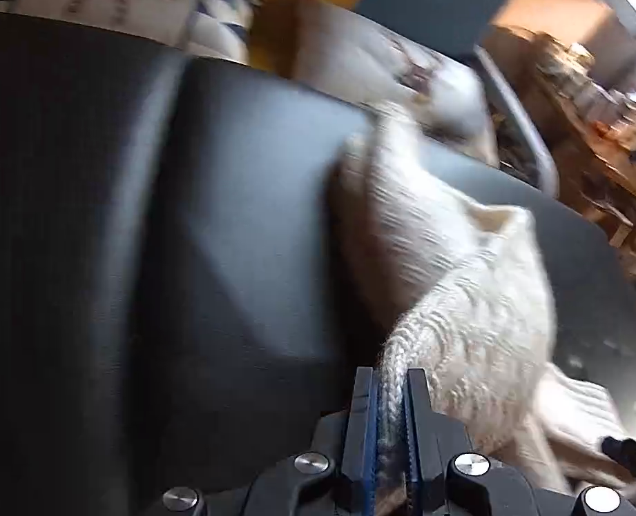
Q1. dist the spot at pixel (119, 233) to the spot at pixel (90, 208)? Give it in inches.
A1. 1.3 in

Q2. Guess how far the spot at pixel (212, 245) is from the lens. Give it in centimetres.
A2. 33.1 cm

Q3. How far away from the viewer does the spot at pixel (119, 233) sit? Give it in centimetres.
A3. 29.6 cm

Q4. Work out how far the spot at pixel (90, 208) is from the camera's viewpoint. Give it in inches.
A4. 11.5 in

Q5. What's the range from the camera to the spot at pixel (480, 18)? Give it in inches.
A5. 37.6 in

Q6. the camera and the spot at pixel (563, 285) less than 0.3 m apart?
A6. no

